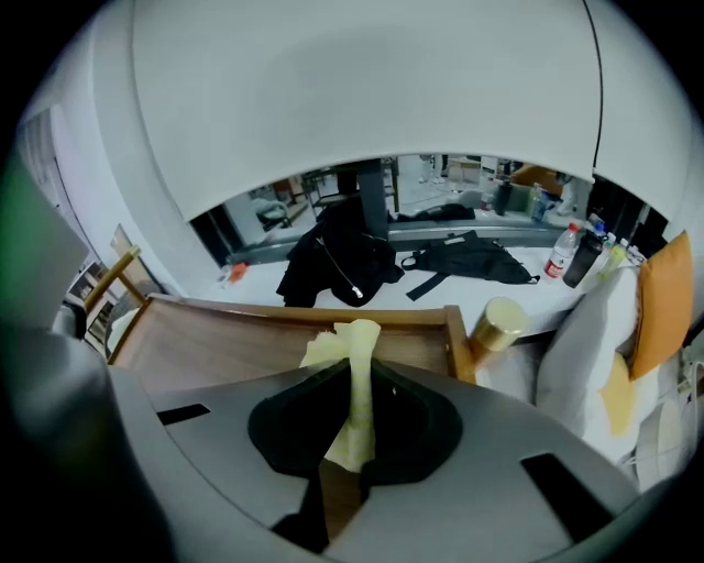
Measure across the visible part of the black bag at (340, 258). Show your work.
Real span: about 37.9 cm
Opposite edges: (283, 298), (373, 237)
Span in the image = sqrt((373 - 283)^2 + (298 - 237)^2) = 109 px
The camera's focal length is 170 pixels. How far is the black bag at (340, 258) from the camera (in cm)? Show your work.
Depth = focal length * real span / span in the image = 170 * 37.9 / 109 = 59.1 cm
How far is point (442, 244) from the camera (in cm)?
54.7
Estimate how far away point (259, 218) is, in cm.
121.0
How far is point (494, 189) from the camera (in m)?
0.73
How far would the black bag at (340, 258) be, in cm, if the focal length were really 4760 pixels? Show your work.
Depth = focal length * real span / span in the image = 4760 * 37.9 / 109 = 1655.1 cm
